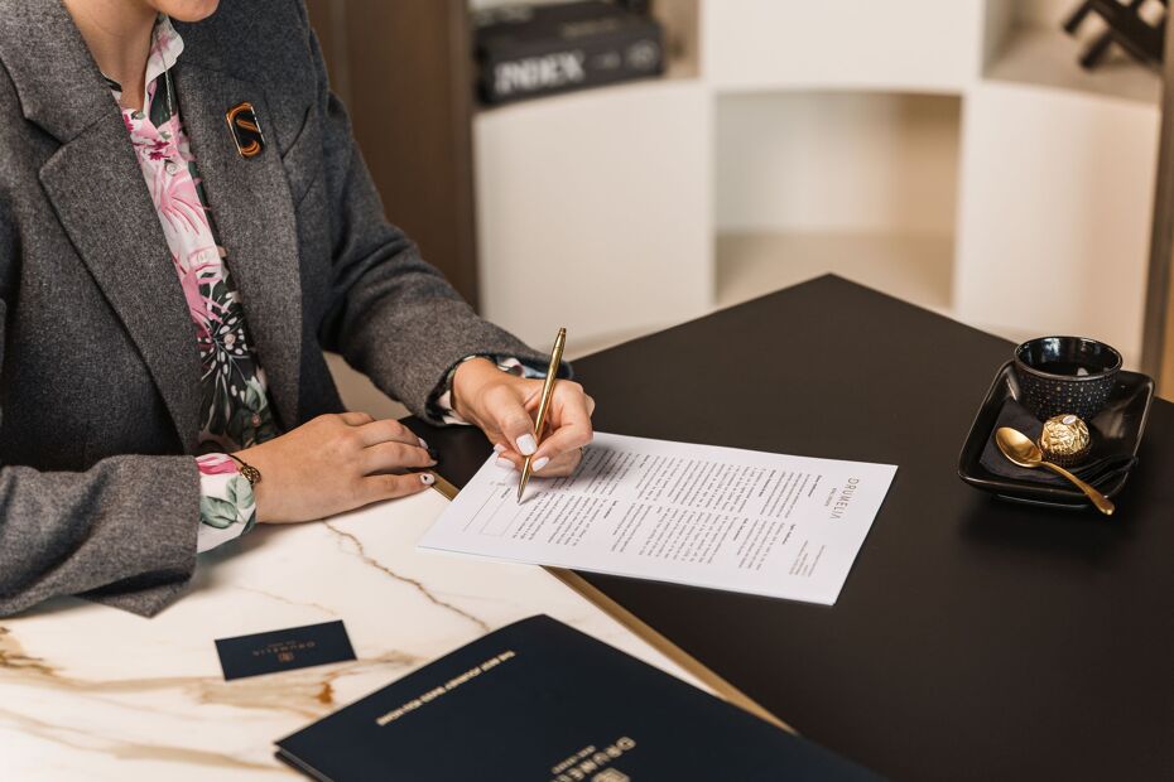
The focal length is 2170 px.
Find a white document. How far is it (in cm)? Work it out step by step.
Location: (677, 516)
Opposite edges: (442, 516), (870, 520)
Size in the image = √((870 − 442)² + (520 − 516)²) = 428 px
Actual size ≈ 29.2 cm
Distance from the camera = focal length × actual size ÷ size in the image = 2170 × 29.2 ÷ 428 = 148.0 cm
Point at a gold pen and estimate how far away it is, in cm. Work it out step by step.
Location: (543, 405)
Opposite edges: (519, 501), (563, 328)
Size in the image = √((563 − 519)² + (501 − 328)²) = 179 px
Actual size ≈ 12.9 cm
Distance from the camera = focal length × actual size ÷ size in the image = 2170 × 12.9 ÷ 179 = 156.4 cm
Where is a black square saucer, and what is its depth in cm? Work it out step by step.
Location: (1102, 429)
Opposite edges: (958, 467), (1148, 414)
Size in the image = √((1148 − 958)² + (467 − 414)²) = 197 px
Actual size ≈ 14.1 cm
Distance from the camera = focal length × actual size ÷ size in the image = 2170 × 14.1 ÷ 197 = 155.3 cm
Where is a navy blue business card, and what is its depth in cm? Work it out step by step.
Location: (284, 650)
Opposite edges: (220, 659), (350, 640)
Size in the image = √((350 − 220)² + (659 − 640)²) = 131 px
Actual size ≈ 8.1 cm
Distance from the camera = focal length × actual size ÷ size in the image = 2170 × 8.1 ÷ 131 = 134.2 cm
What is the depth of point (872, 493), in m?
1.508
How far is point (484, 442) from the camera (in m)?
1.623
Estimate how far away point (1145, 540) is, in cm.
144.1
